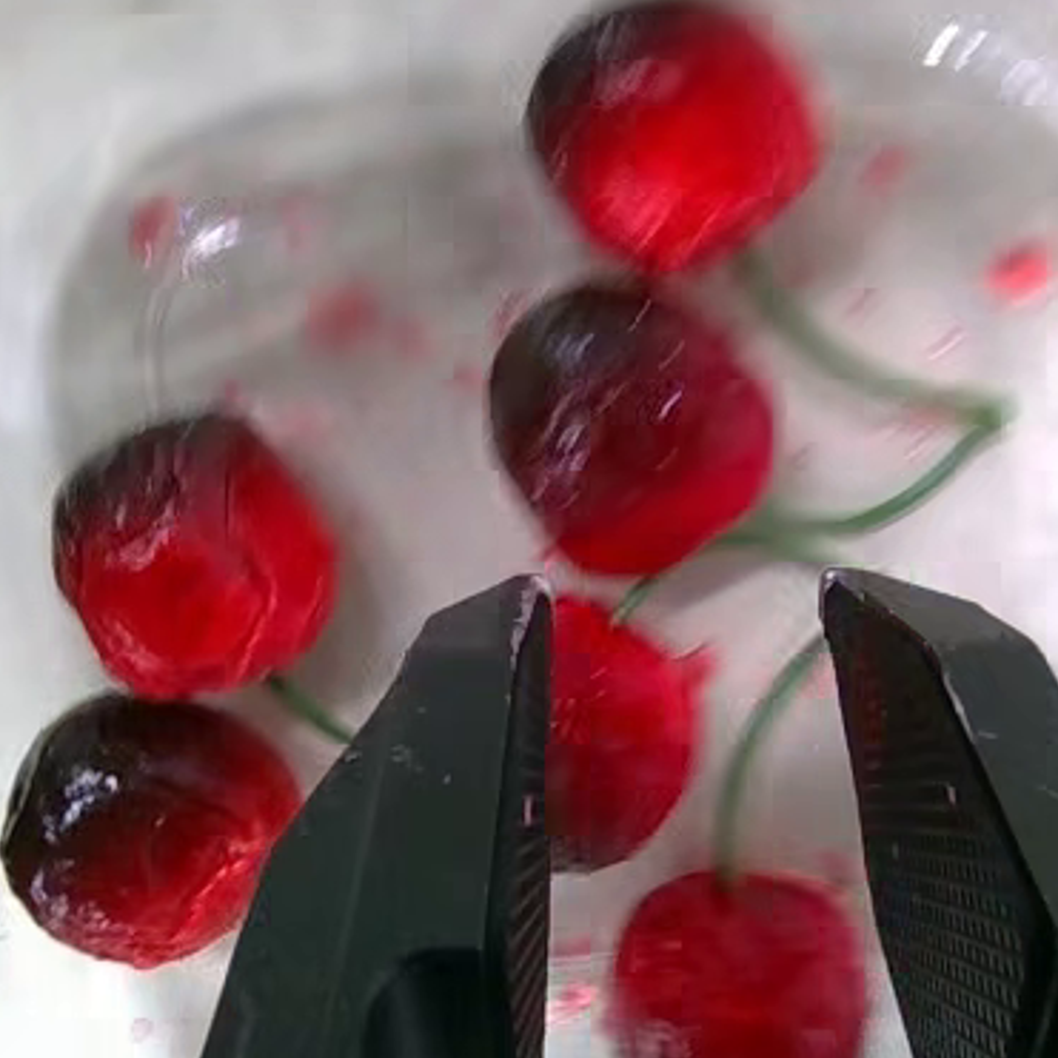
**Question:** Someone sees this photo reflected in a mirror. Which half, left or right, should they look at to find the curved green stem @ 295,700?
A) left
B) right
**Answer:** B

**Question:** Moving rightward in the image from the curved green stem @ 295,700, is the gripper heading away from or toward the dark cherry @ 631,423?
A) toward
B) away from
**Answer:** A

